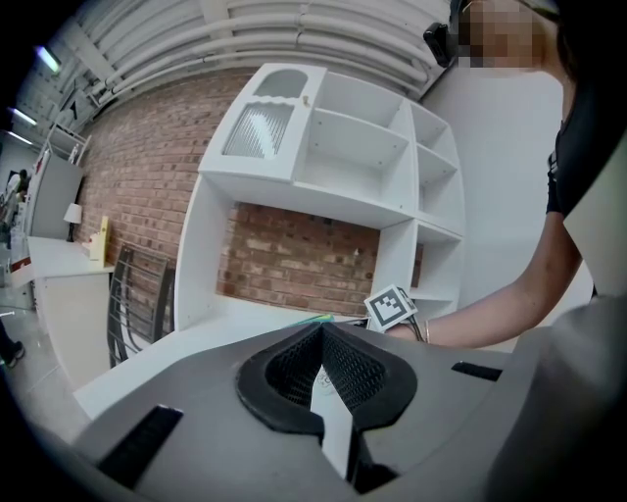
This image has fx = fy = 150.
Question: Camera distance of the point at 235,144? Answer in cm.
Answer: 36.7 centimeters

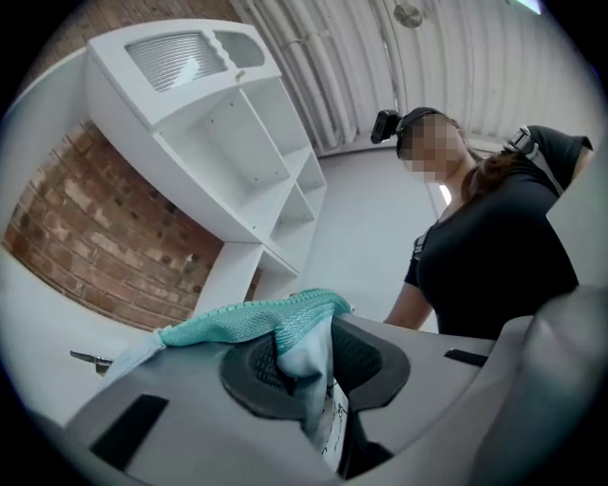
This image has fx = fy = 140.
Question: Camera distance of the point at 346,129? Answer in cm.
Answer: 106.9 centimeters

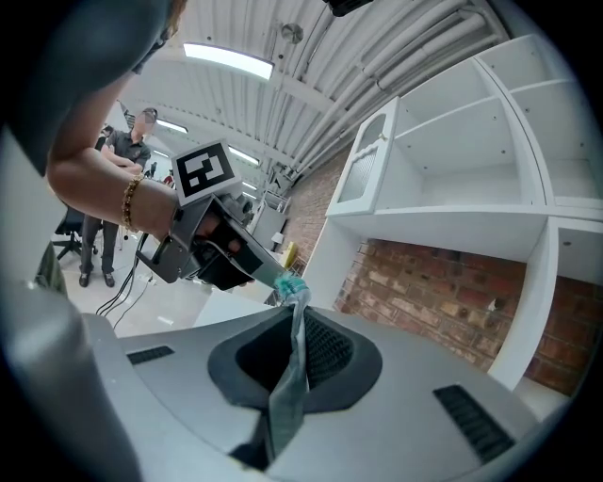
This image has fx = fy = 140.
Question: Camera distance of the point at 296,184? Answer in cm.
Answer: 386.1 centimeters

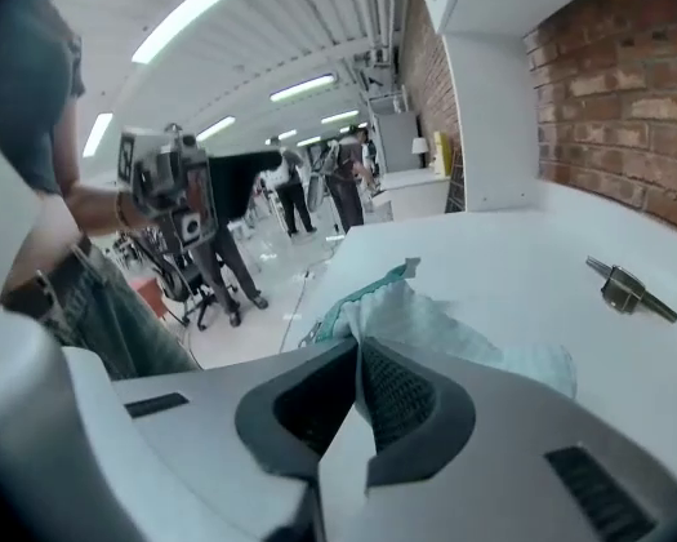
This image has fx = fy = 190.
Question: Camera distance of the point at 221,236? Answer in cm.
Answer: 151.3 centimeters

